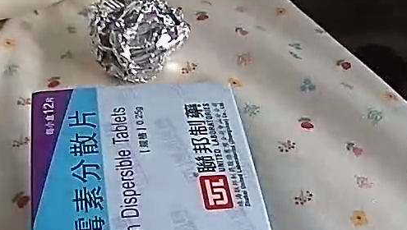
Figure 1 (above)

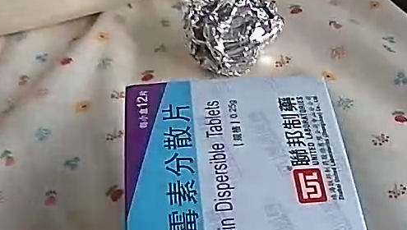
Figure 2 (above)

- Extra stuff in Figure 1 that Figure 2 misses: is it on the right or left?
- Right.
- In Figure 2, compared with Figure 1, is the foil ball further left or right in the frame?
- Right.
